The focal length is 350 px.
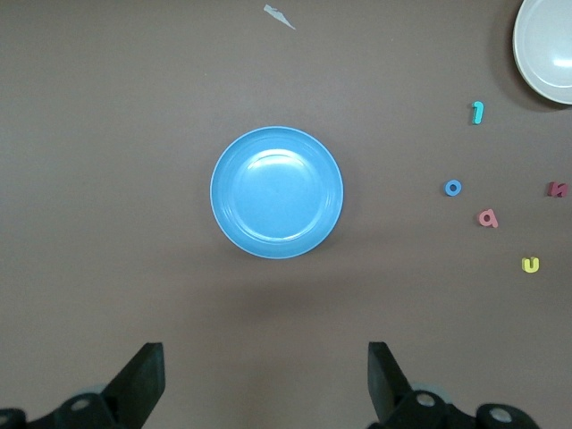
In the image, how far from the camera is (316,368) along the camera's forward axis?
58.1cm

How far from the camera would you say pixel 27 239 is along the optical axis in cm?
54.5

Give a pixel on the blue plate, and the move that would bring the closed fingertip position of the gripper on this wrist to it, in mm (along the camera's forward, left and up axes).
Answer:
(277, 192), offset (369, 7, 102)

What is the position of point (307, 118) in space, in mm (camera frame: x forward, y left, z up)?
(523, -27, 151)

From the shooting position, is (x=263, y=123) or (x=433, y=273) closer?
(x=263, y=123)

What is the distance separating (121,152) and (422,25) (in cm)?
48.8

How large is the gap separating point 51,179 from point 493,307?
2.425 feet

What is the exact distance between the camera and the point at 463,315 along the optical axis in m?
0.57

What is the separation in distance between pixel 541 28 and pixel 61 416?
676 mm

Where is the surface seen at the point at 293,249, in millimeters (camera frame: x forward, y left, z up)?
(533, -7, -48)

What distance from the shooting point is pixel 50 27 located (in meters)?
0.50

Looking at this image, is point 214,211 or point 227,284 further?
point 227,284

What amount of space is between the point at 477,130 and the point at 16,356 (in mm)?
830

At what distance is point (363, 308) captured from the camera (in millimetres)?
568

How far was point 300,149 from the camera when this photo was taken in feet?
1.71

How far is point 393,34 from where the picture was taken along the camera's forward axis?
50.7 cm

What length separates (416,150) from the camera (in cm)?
53.2
